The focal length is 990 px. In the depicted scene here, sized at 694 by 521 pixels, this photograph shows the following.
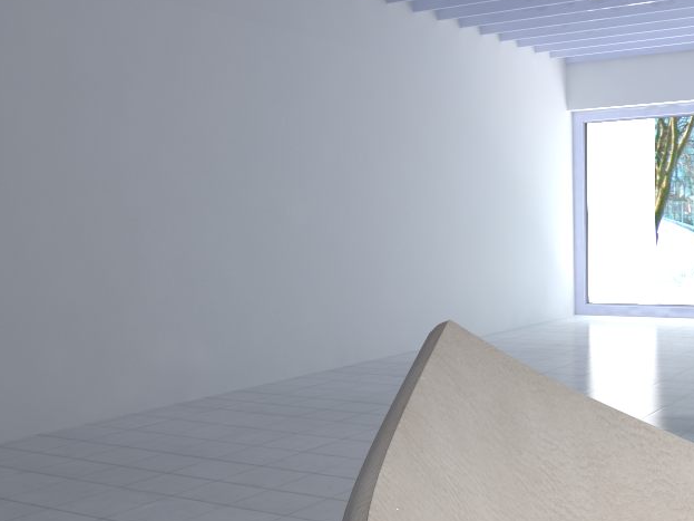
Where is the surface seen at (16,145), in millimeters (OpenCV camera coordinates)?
(-1450, -504, 4478)

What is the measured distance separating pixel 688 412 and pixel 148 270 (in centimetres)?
276

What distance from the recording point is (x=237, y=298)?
565 centimetres

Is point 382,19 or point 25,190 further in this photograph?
point 382,19

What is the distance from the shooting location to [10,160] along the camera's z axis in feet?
14.6

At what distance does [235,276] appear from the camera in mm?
5633

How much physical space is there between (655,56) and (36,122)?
6.23 m

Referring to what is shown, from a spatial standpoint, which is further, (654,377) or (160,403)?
(654,377)

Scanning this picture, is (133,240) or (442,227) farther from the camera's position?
(442,227)

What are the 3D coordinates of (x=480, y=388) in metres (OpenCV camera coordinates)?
(0.20, 0.19, 1.44)

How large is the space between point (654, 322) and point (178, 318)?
4967 mm

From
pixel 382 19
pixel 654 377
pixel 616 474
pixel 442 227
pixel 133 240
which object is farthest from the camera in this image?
pixel 442 227

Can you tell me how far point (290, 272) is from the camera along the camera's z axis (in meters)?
6.03

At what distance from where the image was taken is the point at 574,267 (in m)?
9.64

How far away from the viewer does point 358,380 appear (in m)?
5.83

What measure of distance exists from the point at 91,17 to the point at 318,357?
8.20ft

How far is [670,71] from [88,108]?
233 inches

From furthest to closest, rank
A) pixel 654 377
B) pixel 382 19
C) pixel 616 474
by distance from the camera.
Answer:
pixel 382 19 > pixel 654 377 > pixel 616 474

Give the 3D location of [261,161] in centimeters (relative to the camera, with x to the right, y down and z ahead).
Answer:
(-49, -58, 581)

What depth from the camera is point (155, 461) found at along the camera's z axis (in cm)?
395

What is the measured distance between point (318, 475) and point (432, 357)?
7.58 feet

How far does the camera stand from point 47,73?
461cm

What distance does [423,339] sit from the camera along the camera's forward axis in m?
7.30
